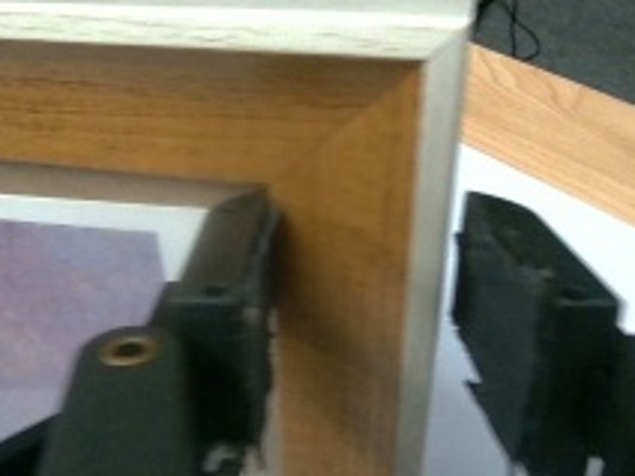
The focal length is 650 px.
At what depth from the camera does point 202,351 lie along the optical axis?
73mm

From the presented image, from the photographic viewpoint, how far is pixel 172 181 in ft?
0.324

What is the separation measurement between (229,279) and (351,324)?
27 millimetres

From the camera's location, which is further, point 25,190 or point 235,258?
point 25,190

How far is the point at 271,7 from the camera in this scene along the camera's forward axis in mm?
78

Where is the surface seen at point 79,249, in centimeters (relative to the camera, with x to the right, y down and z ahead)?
(-4.0, 0.2, 10.8)

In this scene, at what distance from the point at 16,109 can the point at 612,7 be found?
1584mm

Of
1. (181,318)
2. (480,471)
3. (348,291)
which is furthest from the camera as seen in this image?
(480,471)

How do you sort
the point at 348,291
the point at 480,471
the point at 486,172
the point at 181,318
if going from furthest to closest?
the point at 486,172
the point at 480,471
the point at 348,291
the point at 181,318

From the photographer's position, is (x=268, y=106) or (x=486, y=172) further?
(x=486, y=172)

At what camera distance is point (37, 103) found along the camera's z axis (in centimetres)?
9.4

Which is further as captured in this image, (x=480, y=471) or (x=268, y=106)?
(x=480, y=471)

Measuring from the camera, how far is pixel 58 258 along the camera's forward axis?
111 mm

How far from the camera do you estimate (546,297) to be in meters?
0.074

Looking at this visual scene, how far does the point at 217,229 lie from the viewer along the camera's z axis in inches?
3.42

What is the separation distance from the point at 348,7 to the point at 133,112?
0.035 m

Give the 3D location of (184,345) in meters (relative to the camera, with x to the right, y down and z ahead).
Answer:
(-0.014, 0.012, 0.071)

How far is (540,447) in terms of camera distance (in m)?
0.079

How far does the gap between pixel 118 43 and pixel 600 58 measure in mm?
1429

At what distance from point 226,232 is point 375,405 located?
3.6 cm

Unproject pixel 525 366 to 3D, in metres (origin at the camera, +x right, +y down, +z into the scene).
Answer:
(0.024, 0.015, 0.078)

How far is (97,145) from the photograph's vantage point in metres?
0.097

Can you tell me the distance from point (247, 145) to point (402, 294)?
30 millimetres
